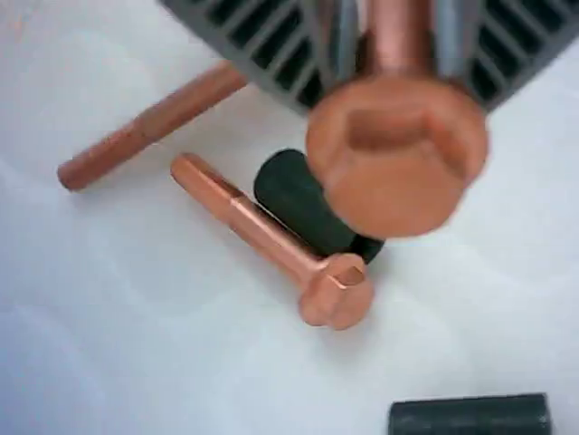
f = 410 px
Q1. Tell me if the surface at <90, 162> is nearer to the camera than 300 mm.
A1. Yes

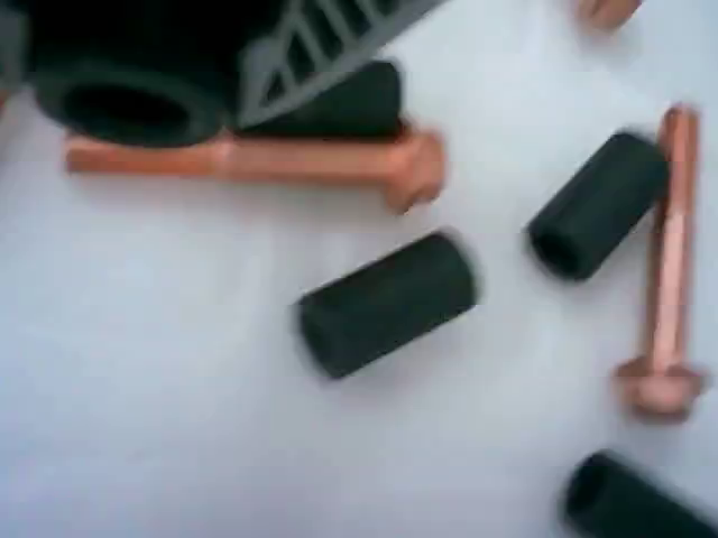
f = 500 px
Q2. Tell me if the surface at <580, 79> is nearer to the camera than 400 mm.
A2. Yes

